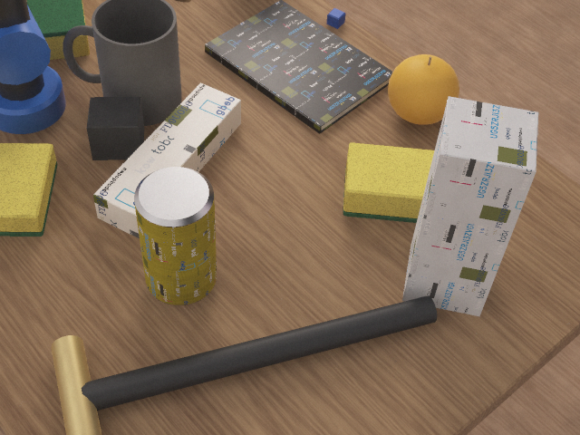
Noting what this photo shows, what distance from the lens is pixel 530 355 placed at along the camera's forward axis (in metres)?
0.777

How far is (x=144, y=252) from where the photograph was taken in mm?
750

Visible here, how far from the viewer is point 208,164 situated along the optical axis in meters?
0.907

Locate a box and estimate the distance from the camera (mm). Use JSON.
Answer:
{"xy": [170, 148], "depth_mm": 869}

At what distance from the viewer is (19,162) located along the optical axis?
85.4cm

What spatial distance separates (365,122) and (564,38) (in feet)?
4.346

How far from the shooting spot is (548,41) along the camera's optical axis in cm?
209.3

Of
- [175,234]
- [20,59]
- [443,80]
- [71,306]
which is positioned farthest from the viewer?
[443,80]

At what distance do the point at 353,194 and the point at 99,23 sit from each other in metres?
0.318

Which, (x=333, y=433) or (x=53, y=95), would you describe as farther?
(x=53, y=95)

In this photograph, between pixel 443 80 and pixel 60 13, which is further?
pixel 60 13

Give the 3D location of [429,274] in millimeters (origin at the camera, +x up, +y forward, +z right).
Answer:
(-50, 769, 123)

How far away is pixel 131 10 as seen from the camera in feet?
3.016

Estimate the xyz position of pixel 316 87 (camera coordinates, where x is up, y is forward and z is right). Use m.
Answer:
(0.145, 0.973, 0.030)

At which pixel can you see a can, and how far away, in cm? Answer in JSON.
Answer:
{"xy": [177, 235], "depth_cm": 71.0}

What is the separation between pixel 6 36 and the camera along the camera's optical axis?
0.828m

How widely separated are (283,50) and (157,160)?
24.1 cm

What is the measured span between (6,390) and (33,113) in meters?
0.304

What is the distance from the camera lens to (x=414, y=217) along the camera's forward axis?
861 millimetres
